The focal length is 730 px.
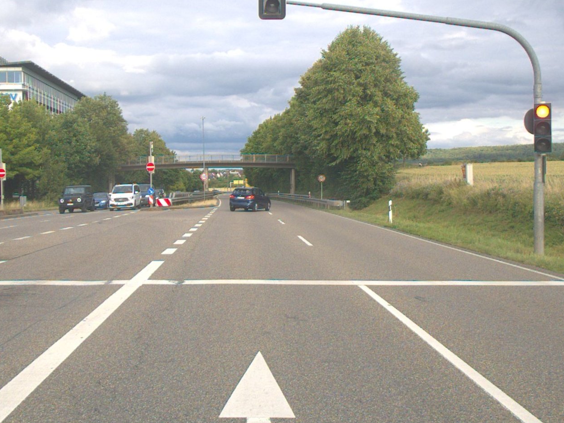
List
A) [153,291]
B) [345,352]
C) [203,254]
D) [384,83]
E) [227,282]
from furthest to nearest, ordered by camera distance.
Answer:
1. [384,83]
2. [203,254]
3. [227,282]
4. [153,291]
5. [345,352]

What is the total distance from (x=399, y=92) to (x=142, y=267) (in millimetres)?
44185

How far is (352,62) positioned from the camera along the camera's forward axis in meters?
54.2

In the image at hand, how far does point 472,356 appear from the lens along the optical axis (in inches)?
269

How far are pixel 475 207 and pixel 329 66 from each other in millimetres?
25489

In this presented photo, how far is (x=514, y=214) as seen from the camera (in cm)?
2805

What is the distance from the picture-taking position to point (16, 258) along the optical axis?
1576 cm

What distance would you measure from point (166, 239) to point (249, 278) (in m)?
10.1

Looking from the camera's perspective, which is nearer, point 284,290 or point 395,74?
point 284,290

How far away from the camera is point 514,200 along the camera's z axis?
28.4 meters

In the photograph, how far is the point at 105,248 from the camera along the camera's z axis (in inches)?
729

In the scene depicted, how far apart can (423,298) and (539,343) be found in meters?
2.95

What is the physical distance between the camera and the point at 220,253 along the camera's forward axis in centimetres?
1707

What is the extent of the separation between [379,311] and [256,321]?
1701 millimetres

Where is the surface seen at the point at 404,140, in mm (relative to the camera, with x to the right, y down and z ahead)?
(9063, -5007, 54193)

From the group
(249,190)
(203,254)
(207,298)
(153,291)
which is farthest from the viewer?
(249,190)

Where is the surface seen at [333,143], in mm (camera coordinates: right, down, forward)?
(3798, -4832, 54176)

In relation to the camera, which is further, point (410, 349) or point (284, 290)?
point (284, 290)

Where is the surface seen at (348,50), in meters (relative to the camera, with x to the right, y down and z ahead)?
(5.12, -11.87, 56.16)

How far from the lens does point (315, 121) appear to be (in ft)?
179

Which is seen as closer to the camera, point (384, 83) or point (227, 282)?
point (227, 282)

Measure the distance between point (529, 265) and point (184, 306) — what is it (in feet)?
26.7
